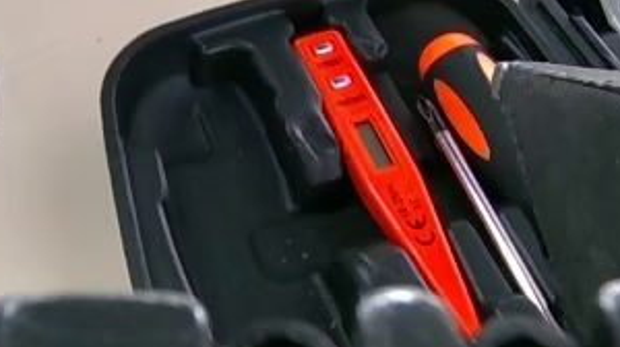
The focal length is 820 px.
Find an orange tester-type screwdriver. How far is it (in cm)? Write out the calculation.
Location: (383, 172)
Edge pixels: (362, 199), (416, 169)
Apparent size = √((416 − 362)² + (199 − 169)²) = 62 px
Physical size ≈ 1.8 cm
Depth = focal length × physical size ÷ apparent size = 820 × 1.8 ÷ 62 = 23.8 cm
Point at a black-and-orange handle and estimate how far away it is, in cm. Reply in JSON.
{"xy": [439, 62], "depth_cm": 25.2}
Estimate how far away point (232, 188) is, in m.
0.24
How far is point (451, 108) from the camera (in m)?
0.24
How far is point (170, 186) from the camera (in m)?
0.24
